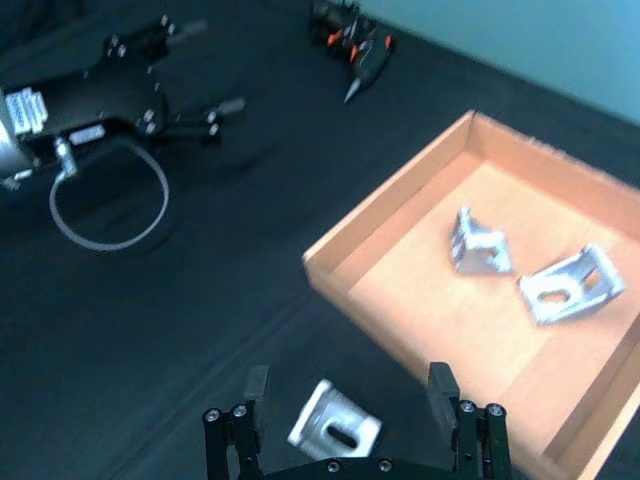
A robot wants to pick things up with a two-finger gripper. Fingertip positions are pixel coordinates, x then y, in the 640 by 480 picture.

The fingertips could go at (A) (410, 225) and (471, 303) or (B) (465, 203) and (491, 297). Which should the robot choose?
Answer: B

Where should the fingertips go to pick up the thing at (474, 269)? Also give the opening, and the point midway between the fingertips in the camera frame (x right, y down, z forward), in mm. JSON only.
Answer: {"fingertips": [[444, 212], [501, 291]], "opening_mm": 77, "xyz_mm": [115, 6, 298]}

